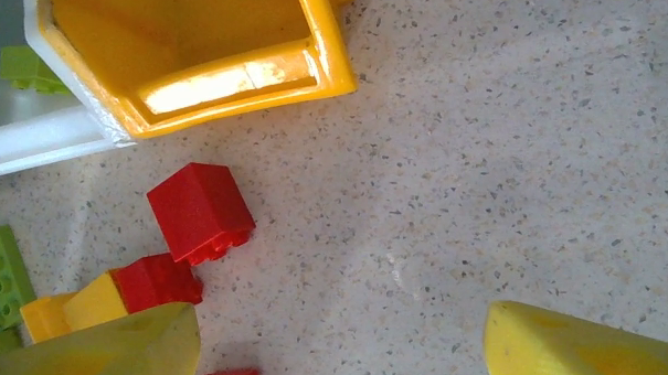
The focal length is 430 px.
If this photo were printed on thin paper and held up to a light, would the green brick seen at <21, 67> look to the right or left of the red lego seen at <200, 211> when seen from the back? Right
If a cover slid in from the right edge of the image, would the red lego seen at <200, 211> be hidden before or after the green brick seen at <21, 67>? Before
